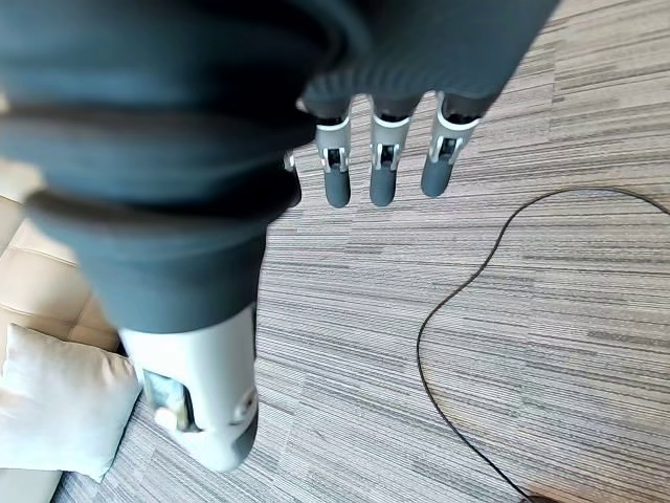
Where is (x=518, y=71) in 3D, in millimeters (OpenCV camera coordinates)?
(483, -476, 806)

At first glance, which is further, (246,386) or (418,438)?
(418,438)

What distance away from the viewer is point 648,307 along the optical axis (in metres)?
0.51

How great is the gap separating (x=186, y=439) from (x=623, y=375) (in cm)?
65.6

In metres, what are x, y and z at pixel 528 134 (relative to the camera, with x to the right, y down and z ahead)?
(0.455, -0.290, 0.727)

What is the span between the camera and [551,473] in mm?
500

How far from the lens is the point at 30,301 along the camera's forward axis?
1006mm

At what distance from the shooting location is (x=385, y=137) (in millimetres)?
140

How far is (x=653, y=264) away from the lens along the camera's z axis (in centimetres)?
53.0

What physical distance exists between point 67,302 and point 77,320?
69mm

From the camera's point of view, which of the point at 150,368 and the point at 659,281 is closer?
the point at 150,368

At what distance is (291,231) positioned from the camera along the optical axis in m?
1.02

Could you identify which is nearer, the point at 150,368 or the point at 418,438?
the point at 150,368

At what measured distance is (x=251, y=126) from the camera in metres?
0.04

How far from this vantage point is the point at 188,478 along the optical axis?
85.6cm

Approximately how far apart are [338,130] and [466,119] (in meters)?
0.05

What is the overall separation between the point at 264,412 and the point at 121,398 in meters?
0.53
